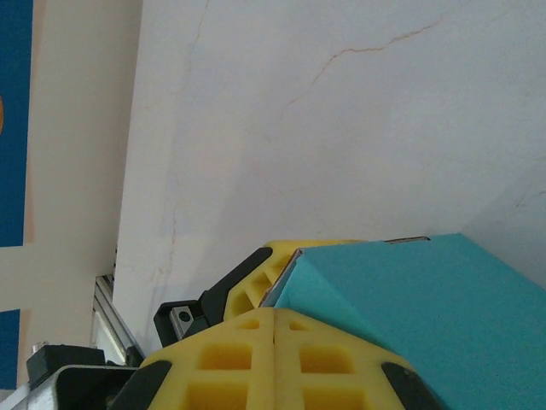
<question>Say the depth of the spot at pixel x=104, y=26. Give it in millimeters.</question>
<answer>561</answer>
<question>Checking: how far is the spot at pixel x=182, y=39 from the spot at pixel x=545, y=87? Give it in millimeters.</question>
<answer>386</answer>
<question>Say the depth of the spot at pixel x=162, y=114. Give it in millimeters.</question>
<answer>457</answer>
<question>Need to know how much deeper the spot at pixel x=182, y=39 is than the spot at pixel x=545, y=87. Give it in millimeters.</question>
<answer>263</answer>
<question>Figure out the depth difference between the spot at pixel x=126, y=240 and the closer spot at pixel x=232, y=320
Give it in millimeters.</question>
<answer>475</answer>
